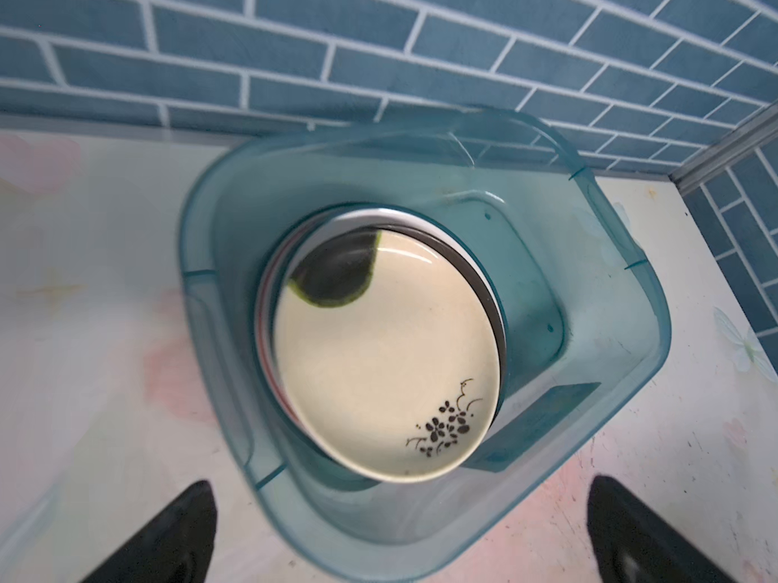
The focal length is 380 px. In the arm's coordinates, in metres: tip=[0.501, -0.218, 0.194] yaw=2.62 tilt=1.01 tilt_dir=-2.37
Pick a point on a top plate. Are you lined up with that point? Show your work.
Top plate: pixel (383, 357)
Spot straight below the gripper: (286, 483)
Error right in the picture ≈ 0.049 m
Error up in the picture ≈ 0.071 m
Picture right, in the arm's axes = (cos(yaw), sin(yaw)) = (cos(2.62), sin(2.62)) = (-0.867, 0.498)
Picture up, in the arm's axes = (-sin(yaw), cos(yaw)) = (-0.498, -0.867)
Move = error right × picture right + error up × picture up = 0.049 × (-0.867, 0.498) + 0.071 × (-0.498, -0.867) = (-0.078, -0.037) m
New position = tip + move = (0.501, -0.218) + (-0.078, -0.037) = (0.423, -0.255) m
Distance to move = √((-0.078)² + (-0.037)²) = 0.086 m
Lined up (within 0.02 m)? 0.086 ≥ 0.02, so no
